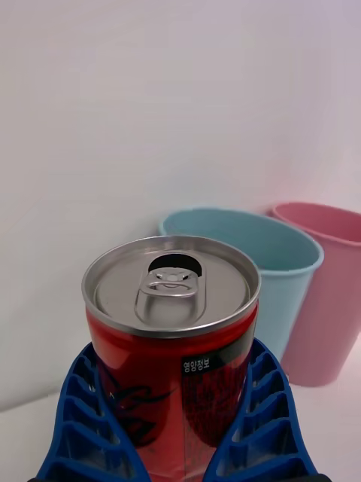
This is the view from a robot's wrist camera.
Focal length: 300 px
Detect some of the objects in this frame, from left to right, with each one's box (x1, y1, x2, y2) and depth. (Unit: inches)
light blue bin: [159, 208, 323, 361], 13.5 in
pink bin: [272, 203, 361, 386], 14.5 in

